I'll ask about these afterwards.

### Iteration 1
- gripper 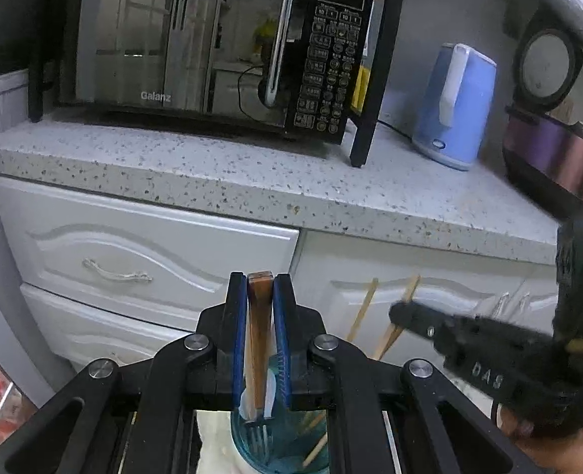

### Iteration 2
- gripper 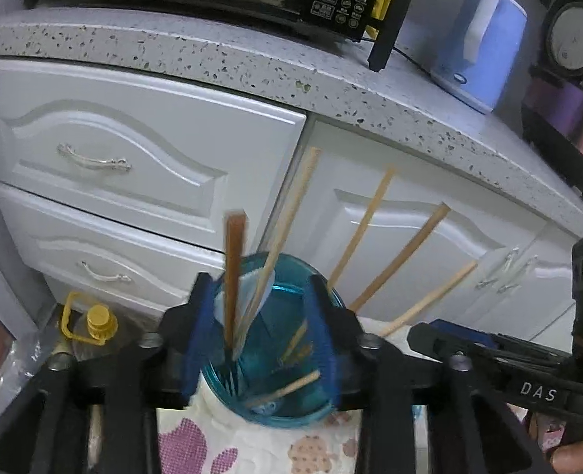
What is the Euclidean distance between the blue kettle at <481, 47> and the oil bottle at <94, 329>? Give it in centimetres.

82.5

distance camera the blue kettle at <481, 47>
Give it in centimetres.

39.6

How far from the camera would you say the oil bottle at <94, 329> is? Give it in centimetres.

41.9

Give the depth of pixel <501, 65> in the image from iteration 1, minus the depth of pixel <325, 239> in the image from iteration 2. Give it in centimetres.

18.5

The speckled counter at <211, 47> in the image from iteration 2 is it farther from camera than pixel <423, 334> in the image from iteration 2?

yes

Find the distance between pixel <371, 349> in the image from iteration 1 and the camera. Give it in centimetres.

51.2

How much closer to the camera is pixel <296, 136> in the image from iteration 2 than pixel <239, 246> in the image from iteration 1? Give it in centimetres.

5.9

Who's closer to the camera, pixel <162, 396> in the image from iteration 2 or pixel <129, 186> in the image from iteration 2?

pixel <162, 396> in the image from iteration 2

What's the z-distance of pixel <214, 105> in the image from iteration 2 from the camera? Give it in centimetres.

26.3

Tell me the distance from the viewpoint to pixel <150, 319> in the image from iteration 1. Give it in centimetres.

43.0

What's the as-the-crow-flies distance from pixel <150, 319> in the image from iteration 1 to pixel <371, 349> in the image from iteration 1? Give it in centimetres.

37.3

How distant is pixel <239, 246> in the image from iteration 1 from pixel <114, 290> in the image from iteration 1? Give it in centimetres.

21.4

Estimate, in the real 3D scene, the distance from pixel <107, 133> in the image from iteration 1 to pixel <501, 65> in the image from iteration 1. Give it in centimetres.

93.4

